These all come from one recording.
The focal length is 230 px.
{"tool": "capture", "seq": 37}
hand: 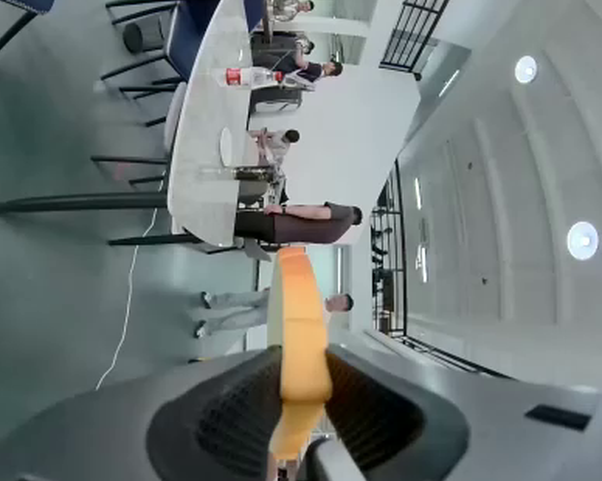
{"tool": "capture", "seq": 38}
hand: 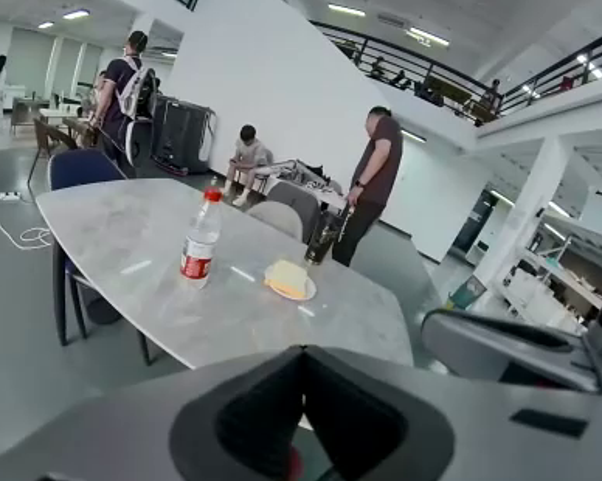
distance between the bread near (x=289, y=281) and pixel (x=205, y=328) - 0.9 ft
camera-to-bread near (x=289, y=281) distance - 2.1 ft
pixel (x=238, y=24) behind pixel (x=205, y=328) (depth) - 7.7 ft
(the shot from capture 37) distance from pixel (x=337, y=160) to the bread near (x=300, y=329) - 13.4 ft
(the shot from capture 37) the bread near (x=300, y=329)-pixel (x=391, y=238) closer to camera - the bread near (x=300, y=329)
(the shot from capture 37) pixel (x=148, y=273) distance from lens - 4.2 ft
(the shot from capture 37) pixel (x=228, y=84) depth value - 2.3 ft
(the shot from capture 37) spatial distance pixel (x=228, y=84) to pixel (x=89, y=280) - 3.4 ft
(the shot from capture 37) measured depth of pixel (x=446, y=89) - 14.6 ft
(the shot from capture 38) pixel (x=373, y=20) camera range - 12.2 ft
